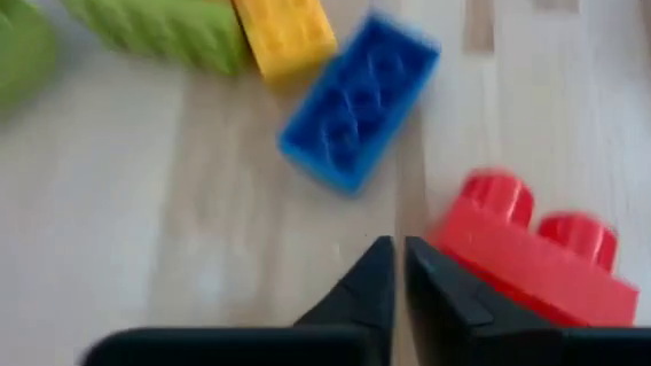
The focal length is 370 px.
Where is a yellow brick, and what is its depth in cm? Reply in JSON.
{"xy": [287, 25], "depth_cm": 14.0}
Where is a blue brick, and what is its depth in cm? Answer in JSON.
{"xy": [345, 124], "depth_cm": 13.3}
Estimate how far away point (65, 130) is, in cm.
14.6
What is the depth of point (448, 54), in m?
0.165
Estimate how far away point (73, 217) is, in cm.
13.8
